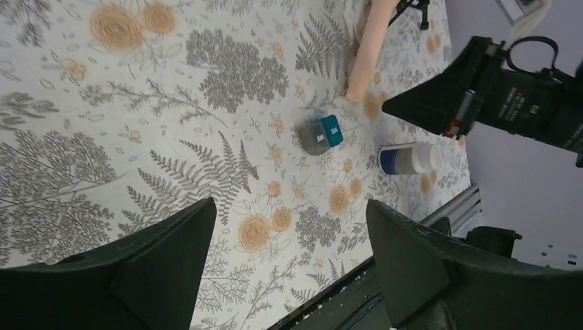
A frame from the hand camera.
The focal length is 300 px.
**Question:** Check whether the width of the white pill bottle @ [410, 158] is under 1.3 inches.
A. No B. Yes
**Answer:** A

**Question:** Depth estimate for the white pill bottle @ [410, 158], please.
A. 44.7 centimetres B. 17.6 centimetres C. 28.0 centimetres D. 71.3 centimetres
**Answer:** A

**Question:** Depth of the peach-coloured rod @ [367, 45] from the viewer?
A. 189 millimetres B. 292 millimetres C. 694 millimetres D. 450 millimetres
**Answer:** D

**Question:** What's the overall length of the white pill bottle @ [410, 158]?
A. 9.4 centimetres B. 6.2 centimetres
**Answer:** A

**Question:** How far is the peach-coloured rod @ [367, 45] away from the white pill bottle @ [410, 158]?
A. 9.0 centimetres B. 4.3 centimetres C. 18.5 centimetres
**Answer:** C

